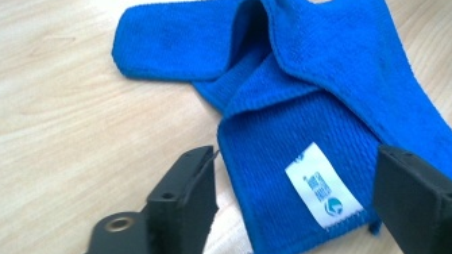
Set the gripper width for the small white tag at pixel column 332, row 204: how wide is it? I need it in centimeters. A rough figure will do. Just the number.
2
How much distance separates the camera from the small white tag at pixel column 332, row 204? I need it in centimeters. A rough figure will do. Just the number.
13
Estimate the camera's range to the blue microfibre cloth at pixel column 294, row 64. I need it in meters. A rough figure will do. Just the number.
0.14
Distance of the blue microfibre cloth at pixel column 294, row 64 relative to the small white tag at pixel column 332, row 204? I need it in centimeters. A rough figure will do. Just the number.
7
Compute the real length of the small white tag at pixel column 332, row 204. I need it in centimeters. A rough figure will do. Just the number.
3
